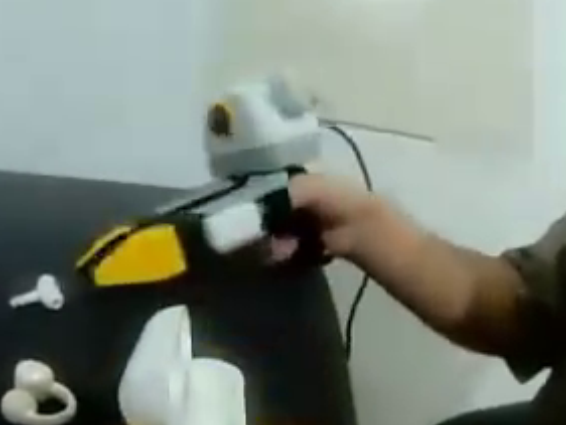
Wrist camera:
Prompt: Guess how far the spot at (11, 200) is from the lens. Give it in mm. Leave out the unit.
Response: 473

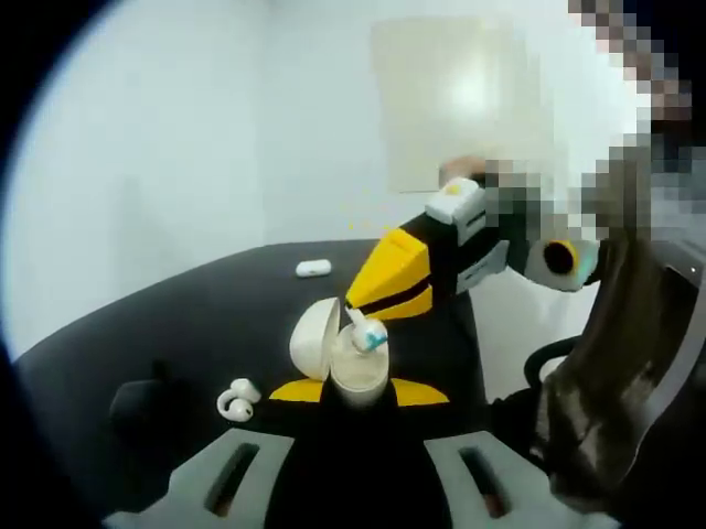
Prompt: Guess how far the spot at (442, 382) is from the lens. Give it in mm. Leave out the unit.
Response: 131

